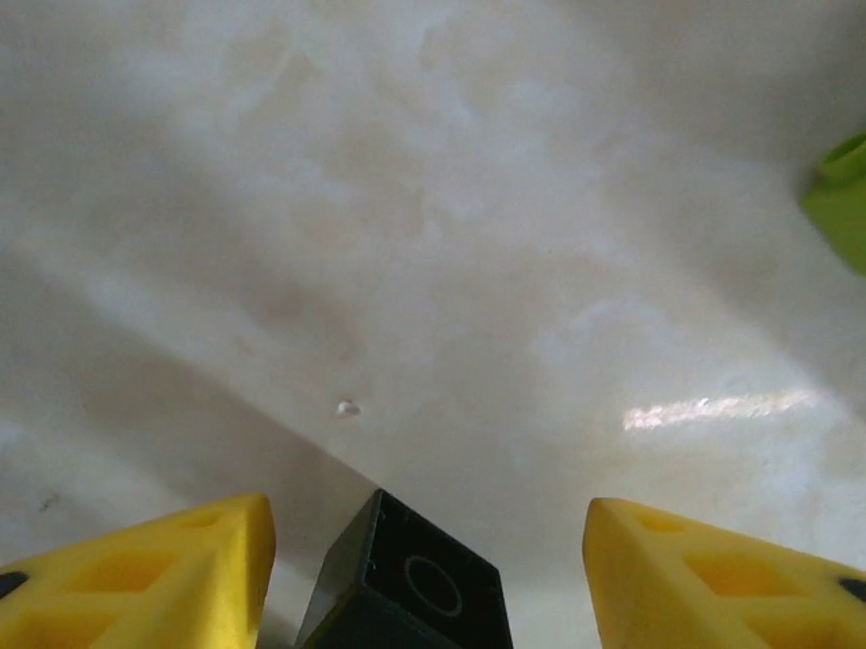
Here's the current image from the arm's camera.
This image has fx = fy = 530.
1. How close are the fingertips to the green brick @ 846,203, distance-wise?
The fingertips are 89 mm from the green brick @ 846,203.
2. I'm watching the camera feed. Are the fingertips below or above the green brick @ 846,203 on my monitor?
The fingertips appear below the green brick @ 846,203 in the photo.
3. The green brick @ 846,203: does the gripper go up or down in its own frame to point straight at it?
For pointing at the green brick @ 846,203, the required vertical shift in the end effector's frame is up.
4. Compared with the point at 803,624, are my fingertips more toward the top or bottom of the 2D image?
The fingertips are closer to the top edge than the point at 803,624.
